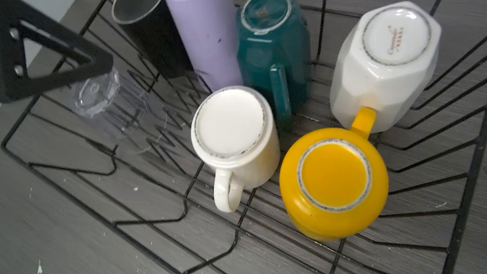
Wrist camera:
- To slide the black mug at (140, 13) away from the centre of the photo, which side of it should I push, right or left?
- right
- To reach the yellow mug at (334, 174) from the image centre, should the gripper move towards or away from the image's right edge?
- towards
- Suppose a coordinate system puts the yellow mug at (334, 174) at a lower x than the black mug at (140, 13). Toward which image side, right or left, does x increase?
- left
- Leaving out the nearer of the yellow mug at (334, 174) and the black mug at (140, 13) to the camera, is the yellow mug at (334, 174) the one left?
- no
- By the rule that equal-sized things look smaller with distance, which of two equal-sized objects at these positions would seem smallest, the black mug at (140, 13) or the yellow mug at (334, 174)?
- the black mug
